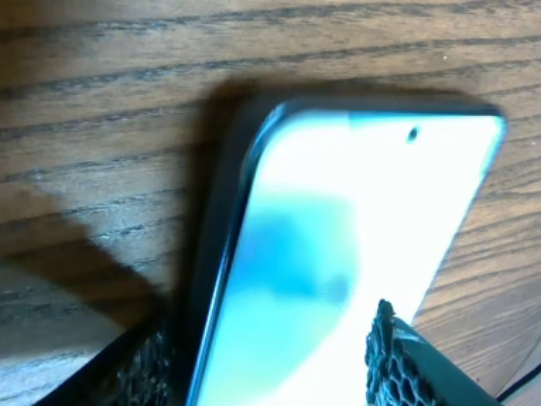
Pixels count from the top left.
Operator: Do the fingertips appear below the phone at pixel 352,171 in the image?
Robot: yes
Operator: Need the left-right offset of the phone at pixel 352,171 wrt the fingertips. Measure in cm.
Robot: 1.6 cm to the right
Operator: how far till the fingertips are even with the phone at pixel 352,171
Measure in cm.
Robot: 1.1 cm
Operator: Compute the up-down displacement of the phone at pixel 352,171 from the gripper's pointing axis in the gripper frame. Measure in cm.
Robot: 3.2 cm up
